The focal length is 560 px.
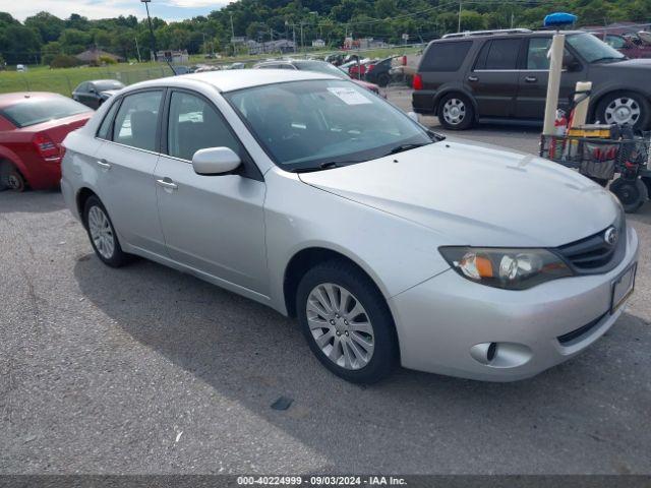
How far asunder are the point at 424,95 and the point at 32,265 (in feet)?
28.5

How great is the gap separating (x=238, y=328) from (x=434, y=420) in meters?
1.64

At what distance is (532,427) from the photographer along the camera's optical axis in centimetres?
276

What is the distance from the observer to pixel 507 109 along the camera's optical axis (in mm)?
10648

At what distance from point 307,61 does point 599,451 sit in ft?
46.9

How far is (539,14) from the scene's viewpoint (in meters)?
62.5

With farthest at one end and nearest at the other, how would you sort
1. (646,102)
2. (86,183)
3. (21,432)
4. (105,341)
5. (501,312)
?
(646,102)
(86,183)
(105,341)
(21,432)
(501,312)

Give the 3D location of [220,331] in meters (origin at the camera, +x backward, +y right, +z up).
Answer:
(-3.93, -0.74, -0.62)

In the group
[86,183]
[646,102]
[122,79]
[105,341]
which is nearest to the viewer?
[105,341]

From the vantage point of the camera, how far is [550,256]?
262cm

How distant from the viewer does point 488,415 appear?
288 cm

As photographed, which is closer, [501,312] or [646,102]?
[501,312]

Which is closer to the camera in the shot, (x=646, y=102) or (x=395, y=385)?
(x=395, y=385)

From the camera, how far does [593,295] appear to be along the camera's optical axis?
2.66m

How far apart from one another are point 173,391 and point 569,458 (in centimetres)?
214

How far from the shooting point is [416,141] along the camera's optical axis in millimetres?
3951

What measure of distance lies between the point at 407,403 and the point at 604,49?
30.4 feet

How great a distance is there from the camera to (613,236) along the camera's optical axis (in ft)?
9.66

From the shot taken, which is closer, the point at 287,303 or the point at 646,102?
the point at 287,303

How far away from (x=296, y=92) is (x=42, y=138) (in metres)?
5.71

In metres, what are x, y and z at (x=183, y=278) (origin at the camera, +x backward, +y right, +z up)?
(-4.95, -1.26, -0.30)

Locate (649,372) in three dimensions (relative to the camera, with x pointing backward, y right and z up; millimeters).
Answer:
(-3109, 1810, -719)

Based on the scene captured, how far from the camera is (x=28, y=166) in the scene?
8305 millimetres
